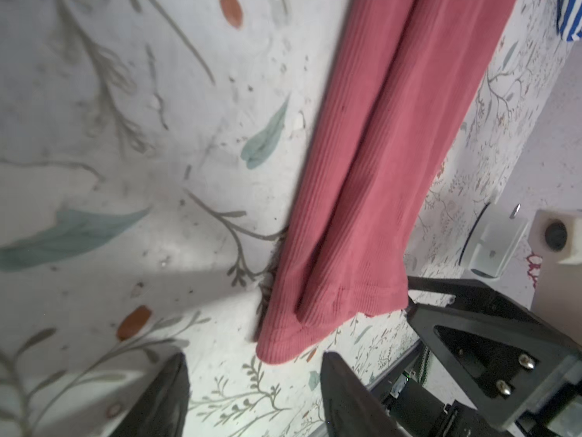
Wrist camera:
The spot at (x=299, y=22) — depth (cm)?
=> 8
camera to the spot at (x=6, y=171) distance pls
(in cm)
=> 4
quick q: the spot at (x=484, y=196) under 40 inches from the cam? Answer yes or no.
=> yes
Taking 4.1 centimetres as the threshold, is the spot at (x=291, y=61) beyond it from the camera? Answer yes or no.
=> yes
